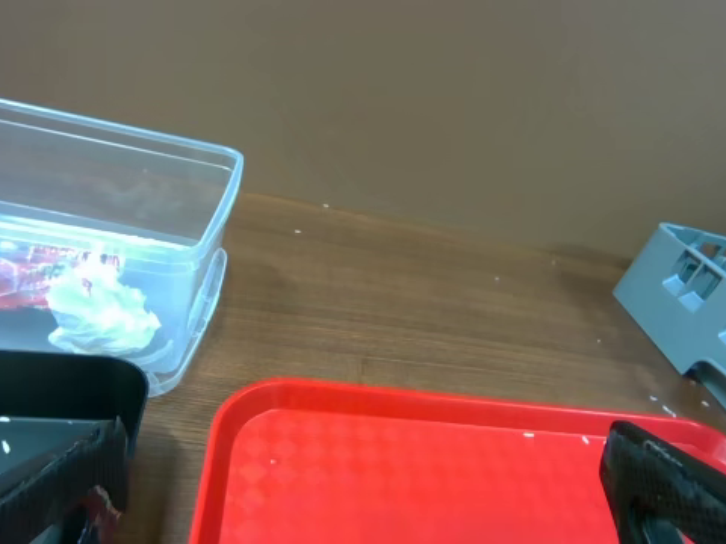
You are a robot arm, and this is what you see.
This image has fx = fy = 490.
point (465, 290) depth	52 centimeters
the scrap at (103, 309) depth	28 centimeters
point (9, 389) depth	26 centimeters
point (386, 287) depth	49 centimeters
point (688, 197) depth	66 centimeters
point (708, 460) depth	38 centimeters
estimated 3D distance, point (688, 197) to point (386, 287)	47 centimeters
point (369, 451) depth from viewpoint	31 centimeters
